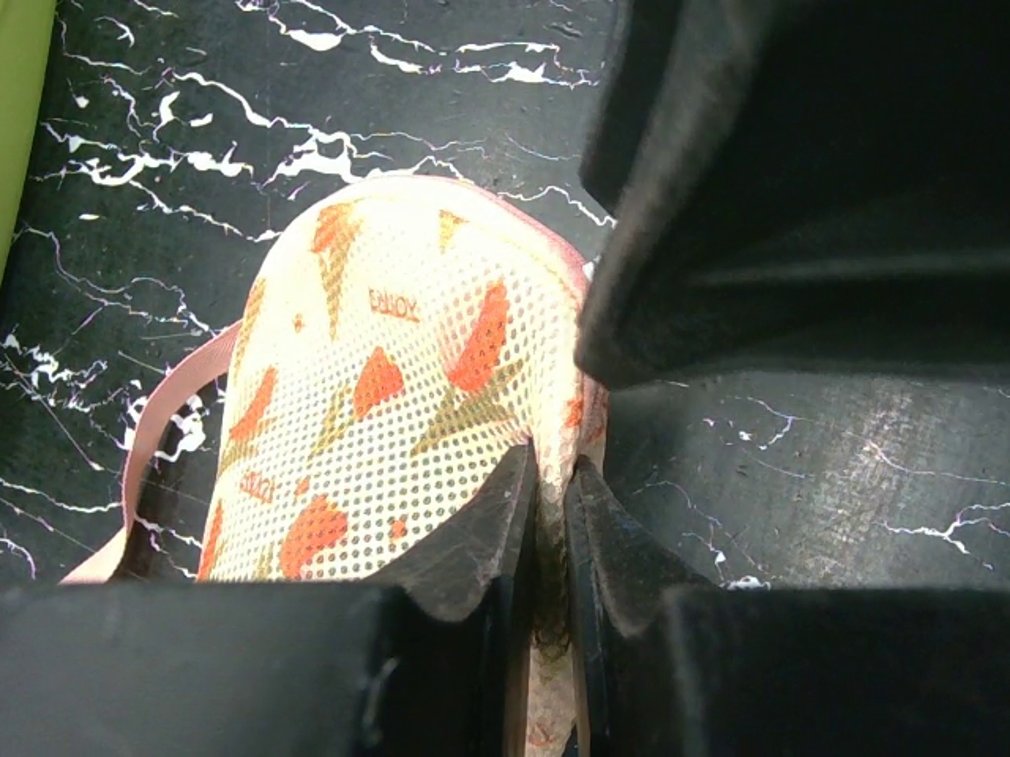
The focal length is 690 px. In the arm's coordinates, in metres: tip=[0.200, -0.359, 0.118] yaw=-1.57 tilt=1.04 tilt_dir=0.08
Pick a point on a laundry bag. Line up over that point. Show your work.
Laundry bag: pixel (379, 410)
Spot straight below the gripper: (599, 482)
Offset right in the picture ≈ -0.051 m
Offset up in the picture ≈ 0.017 m
Picture right, in the arm's axes = (cos(yaw), sin(yaw)) = (cos(-1.57), sin(-1.57)) = (0.001, -1.000)
Picture up, in the arm's axes = (-sin(yaw), cos(yaw)) = (1.000, 0.001)
Move = offset right · picture right + offset up · picture up = -0.051 · (0.001, -1.000) + 0.017 · (1.000, 0.001) = (0.017, 0.051) m
New position = tip + move = (0.200, -0.359) + (0.017, 0.051) = (0.217, -0.308) m
Distance to move = √(0.017² + 0.051²) = 0.054 m
Lined up before moving (within 0.02 m)? 0.054 ≥ 0.02, so no
